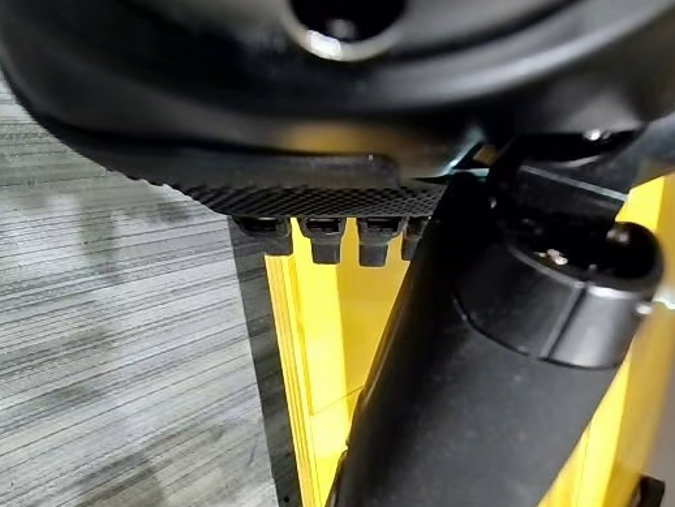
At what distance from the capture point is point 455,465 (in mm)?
73

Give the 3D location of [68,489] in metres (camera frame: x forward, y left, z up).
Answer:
(0.568, 0.394, -0.346)

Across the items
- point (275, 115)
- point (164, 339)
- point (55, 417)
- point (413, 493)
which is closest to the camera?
point (275, 115)

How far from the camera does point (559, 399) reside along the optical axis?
0.212 feet

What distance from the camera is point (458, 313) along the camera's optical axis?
0.066 metres

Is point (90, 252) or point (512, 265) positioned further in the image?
point (90, 252)

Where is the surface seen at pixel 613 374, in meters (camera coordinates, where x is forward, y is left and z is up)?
(0.065, -0.048, -0.021)

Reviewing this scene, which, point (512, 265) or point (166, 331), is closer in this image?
point (512, 265)

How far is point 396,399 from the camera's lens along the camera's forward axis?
7.6 cm

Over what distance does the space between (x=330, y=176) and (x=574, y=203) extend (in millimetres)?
41

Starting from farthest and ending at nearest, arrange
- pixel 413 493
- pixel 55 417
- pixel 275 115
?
1. pixel 55 417
2. pixel 413 493
3. pixel 275 115

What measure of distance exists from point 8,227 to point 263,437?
1.839 feet

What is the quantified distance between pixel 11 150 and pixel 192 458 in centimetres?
54.3

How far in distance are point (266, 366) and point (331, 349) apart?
225 millimetres

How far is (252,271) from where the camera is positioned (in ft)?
2.432

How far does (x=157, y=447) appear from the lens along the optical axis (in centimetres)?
65.0

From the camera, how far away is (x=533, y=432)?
2.65 inches

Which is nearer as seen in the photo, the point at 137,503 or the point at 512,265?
the point at 512,265

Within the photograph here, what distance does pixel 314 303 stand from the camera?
1.899 ft

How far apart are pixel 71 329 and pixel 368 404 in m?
0.613

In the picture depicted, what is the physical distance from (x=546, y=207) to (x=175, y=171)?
6.2cm

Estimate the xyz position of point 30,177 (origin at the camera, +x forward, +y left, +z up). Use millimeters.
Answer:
(521, 383, 93)

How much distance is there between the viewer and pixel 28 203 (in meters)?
0.522
